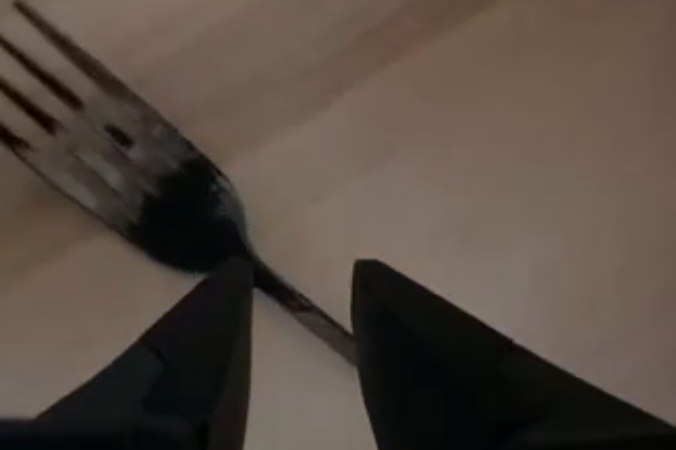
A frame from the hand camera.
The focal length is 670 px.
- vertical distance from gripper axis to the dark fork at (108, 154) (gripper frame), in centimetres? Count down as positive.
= -1.2
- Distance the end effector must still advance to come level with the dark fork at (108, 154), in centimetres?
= 3.6
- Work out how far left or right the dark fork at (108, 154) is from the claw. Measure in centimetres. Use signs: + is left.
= 3.9
